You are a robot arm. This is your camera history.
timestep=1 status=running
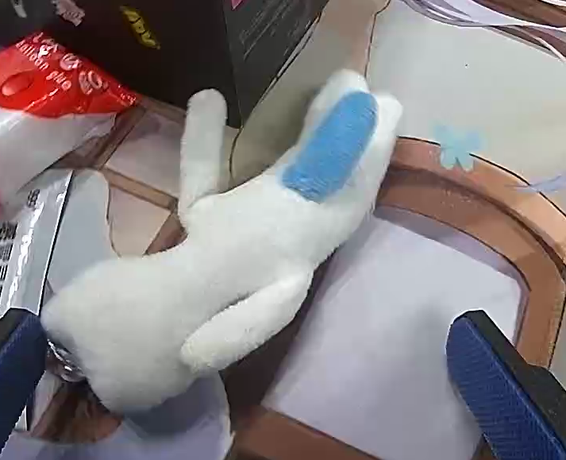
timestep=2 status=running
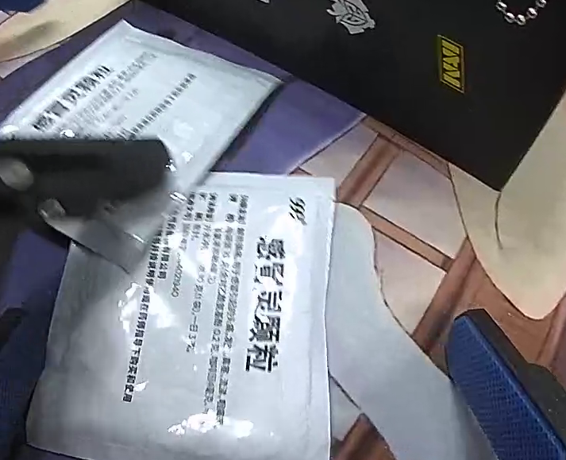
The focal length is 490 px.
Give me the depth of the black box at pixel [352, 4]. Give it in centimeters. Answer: 13 centimeters.
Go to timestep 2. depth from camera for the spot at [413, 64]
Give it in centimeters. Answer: 13 centimeters.
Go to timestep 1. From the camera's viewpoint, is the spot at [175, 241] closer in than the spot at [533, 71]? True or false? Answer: True.
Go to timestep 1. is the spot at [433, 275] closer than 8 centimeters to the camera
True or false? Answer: False.
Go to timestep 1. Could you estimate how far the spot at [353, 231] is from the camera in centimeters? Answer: 13 centimeters.
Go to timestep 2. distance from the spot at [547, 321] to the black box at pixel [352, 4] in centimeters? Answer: 11 centimeters.
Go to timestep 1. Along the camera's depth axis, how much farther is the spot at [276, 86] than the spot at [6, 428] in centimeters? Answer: 8 centimeters.
